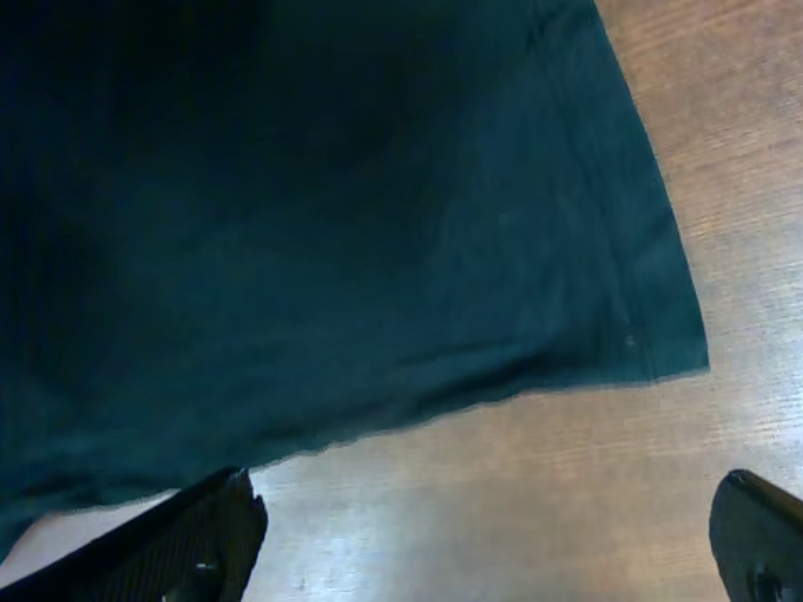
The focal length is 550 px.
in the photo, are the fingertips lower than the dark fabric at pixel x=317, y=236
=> yes
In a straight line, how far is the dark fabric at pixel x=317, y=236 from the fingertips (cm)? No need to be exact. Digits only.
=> 17
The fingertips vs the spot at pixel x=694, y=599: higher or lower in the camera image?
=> higher
